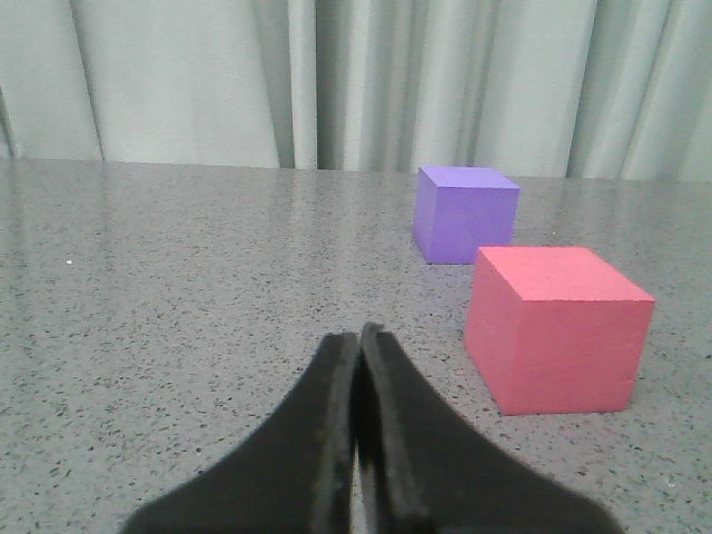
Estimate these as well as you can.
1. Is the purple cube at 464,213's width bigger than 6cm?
Yes
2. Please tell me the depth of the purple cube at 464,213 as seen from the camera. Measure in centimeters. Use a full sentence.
The purple cube at 464,213 is at a depth of 39.0cm.
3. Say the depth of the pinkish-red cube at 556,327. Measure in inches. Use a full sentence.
The range from the camera to the pinkish-red cube at 556,327 is 9.2in.
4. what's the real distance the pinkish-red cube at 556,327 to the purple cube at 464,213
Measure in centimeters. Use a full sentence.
The pinkish-red cube at 556,327 and the purple cube at 464,213 sit about 16.6cm from each other.
